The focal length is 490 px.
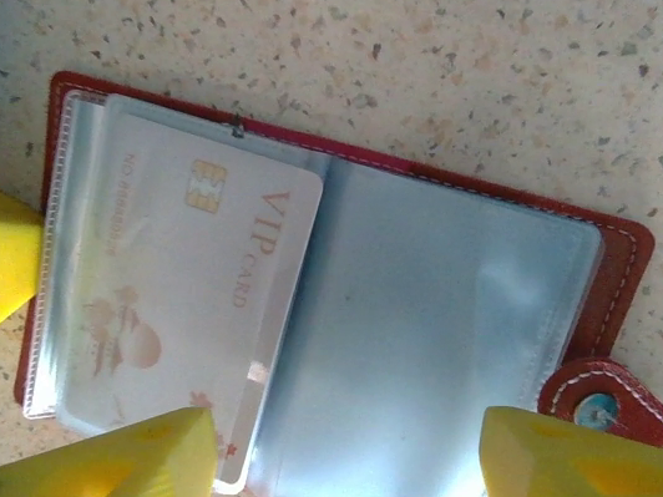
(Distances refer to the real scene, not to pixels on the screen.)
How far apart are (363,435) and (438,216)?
5.7cm

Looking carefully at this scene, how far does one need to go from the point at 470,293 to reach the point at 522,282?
0.011 meters

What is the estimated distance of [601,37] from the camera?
0.349 ft

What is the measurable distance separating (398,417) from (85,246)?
0.298 feet

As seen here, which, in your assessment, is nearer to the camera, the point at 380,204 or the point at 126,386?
the point at 380,204

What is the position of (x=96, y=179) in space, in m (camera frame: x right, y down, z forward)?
(-0.059, -0.017, 0.123)

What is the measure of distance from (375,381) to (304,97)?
0.072 meters

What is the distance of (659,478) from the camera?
6.4 centimetres

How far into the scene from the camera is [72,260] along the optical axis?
0.130 m

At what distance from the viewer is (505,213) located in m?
0.105

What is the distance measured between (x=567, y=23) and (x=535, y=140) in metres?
0.026

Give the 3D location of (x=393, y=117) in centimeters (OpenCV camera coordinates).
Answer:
(1.5, -3.2, 11.9)

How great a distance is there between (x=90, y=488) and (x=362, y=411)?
0.208ft

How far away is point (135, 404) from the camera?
5.20 inches

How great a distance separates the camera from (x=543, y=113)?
4.40 inches

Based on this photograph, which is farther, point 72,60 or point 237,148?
point 72,60

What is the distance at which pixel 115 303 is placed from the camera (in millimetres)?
128

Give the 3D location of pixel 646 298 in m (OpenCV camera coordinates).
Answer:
(0.075, 0.012, 0.114)

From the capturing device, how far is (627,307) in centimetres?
11.5

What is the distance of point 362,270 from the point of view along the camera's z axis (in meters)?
0.113
